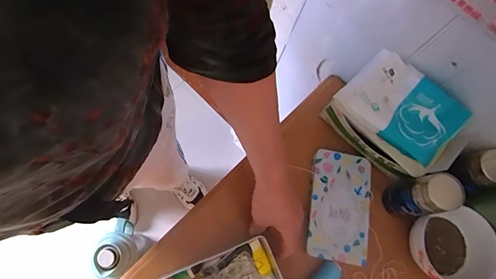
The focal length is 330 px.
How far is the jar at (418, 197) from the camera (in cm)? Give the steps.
Edge pixels: (381, 201), (464, 187)
True size ≈ 11.5 cm
Size in pixels = √((464 - 381)² + (201 - 187)²) = 84 px
Distance from the camera = focal length × true size / size in pixels = 330 × 11.5 / 84 = 45.2 cm
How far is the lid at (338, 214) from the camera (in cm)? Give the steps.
Edge pixels: (346, 153), (337, 262)
True size ≈ 16.5 cm
Size in pixels = √((346 - 337)² + (262 - 153)²) = 109 px
Distance from the camera = focal length × true size / size in pixels = 330 × 16.5 / 109 = 50.0 cm
